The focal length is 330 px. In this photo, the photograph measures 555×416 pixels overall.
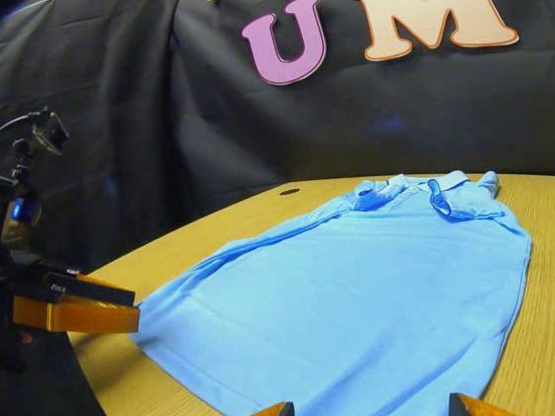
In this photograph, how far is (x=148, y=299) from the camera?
0.359 metres

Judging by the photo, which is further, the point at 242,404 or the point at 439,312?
the point at 439,312

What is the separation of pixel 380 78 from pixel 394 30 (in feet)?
0.494

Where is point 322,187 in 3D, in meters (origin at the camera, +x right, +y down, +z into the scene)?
(0.108, -0.058, 0.789)

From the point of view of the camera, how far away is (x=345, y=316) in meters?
0.224

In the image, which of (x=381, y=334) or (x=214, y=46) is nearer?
(x=381, y=334)

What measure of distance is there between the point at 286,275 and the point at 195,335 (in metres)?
0.118

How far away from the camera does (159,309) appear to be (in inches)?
13.06

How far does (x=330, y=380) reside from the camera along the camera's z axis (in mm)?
161

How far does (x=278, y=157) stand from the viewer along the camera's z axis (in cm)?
96.0

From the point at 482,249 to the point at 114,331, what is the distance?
0.364m

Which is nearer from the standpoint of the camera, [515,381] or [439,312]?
[515,381]

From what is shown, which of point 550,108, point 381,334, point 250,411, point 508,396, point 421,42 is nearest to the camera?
point 508,396

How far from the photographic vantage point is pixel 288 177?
965mm

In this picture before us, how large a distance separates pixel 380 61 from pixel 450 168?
1.129ft

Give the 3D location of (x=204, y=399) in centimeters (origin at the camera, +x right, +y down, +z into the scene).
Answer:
(-5.8, 13.7, 17.5)

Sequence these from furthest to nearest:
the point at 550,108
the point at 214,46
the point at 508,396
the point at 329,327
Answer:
the point at 214,46 > the point at 550,108 > the point at 329,327 > the point at 508,396

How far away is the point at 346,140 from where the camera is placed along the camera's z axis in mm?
811

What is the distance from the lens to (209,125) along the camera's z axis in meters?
1.095

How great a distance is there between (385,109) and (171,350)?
2.328ft

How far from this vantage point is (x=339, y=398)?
0.145 metres

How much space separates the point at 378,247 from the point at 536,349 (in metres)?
0.223

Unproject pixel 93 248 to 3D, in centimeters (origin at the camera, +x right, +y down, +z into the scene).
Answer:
(-57.5, 9.9, 85.9)
